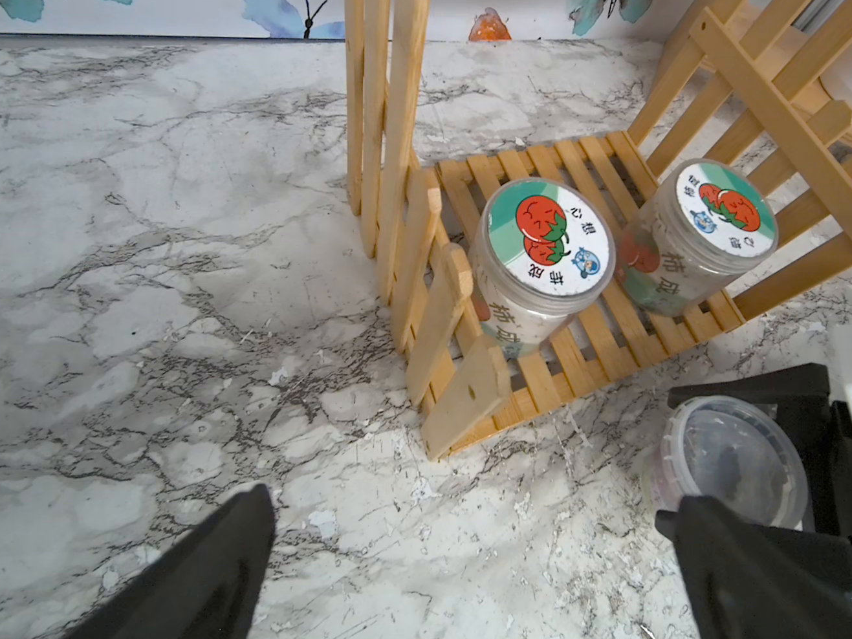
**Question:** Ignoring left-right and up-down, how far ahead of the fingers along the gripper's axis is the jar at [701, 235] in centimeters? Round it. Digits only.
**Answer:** 20

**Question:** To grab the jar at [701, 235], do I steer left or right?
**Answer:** right

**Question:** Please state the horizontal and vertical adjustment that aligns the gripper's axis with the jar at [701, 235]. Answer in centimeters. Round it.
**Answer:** 15 right and 2 down

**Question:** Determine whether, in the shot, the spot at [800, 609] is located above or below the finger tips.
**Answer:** below

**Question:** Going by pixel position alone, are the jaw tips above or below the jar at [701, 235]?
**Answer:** below

